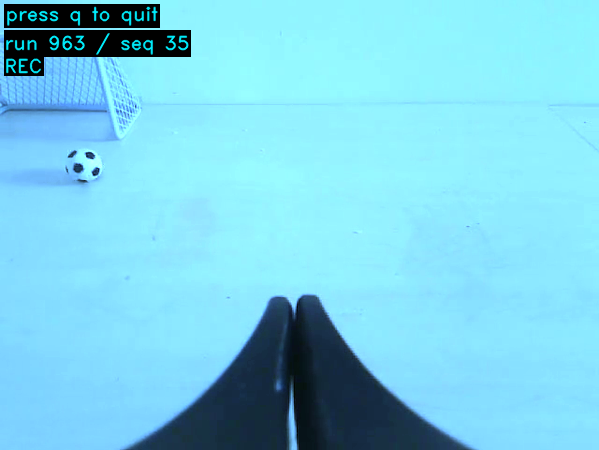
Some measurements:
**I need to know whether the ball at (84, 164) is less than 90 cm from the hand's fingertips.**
Yes

